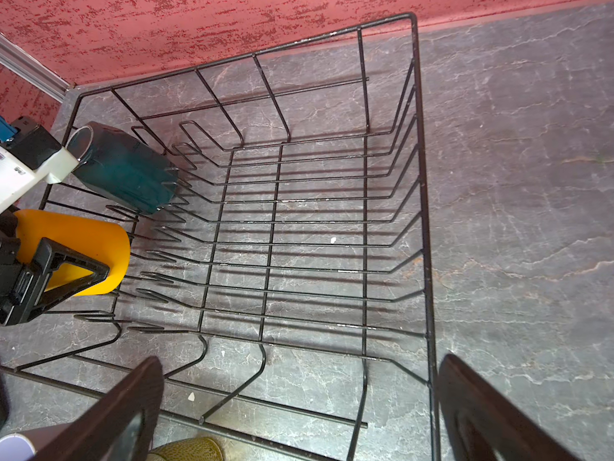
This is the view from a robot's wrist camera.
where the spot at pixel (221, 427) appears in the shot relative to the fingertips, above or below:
below
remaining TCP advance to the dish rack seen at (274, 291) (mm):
199
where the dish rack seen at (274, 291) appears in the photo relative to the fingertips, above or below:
above
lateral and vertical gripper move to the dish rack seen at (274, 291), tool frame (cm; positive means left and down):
[3, 14]
